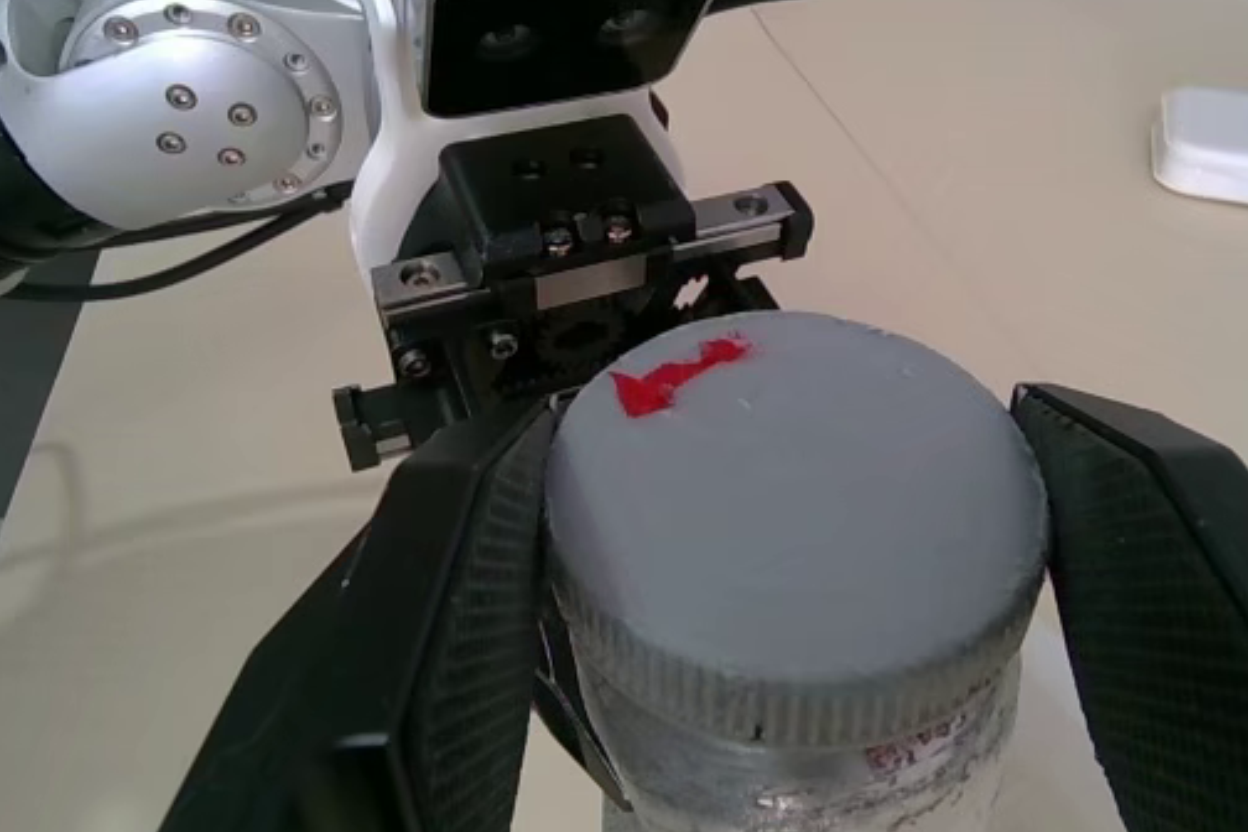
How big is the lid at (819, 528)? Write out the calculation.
Actual size ≈ 4.5 cm
Opposite edges: (550, 528), (1043, 528)
Size in pixels = 1043 − 550 = 493 px
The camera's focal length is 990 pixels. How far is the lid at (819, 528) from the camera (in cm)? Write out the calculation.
Distance = focal length × actual size ÷ size in pixels = 990 × 4.5 ÷ 493 = 9.0 cm
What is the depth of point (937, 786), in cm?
9.1
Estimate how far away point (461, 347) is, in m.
0.160
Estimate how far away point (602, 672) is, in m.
0.087
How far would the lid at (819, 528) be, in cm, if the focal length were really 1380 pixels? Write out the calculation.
Distance = focal length × actual size ÷ size in pixels = 1380 × 4.5 ÷ 493 = 12.6 cm
